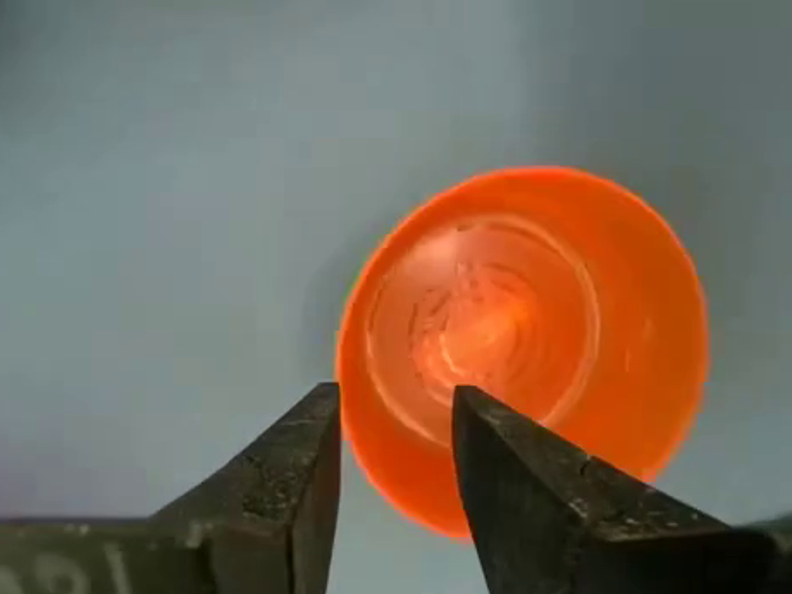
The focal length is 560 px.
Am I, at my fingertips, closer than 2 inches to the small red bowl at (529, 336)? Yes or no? No
